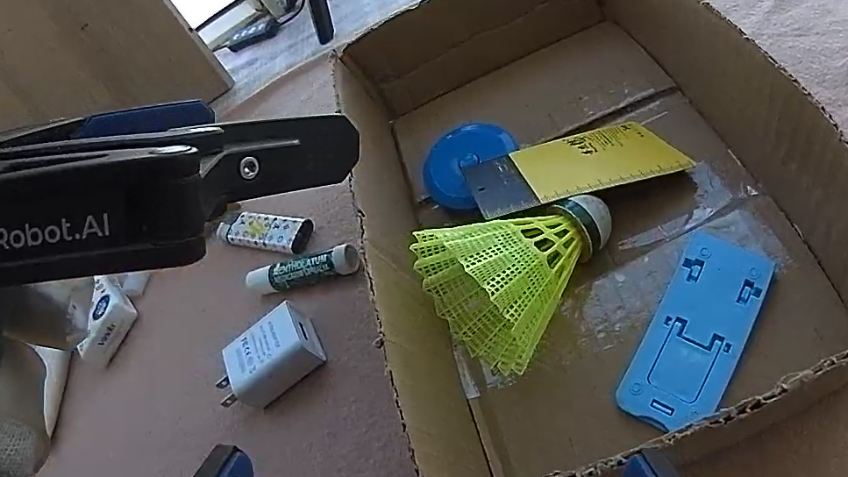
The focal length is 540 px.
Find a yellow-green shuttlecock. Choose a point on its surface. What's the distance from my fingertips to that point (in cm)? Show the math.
Where the fingertips would meet: pixel (439, 455), depth ~ 12.9 cm
Yellow-green shuttlecock: pixel (503, 278), depth ~ 18.1 cm
Ahead = object depth - fingertip depth = 18.1 - 12.9 = 5.2 cm
Right of the fingertips ~ 2.2 cm
Down from the fingertips ~ -4.6 cm
Total distance = sqrt(ahead**2 + right**2 + down**2) = sqrt(5.2**2 + 2.2**2 + (-4.6)**2) = 7.3 cm
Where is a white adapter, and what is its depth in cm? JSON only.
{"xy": [271, 357], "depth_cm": 25.5}
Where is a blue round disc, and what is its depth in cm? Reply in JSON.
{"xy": [455, 164], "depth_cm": 25.9}
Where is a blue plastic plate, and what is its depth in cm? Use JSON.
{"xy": [696, 331], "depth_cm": 18.2}
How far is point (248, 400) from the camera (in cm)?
26.0
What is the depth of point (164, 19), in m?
0.409
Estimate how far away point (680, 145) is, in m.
0.230
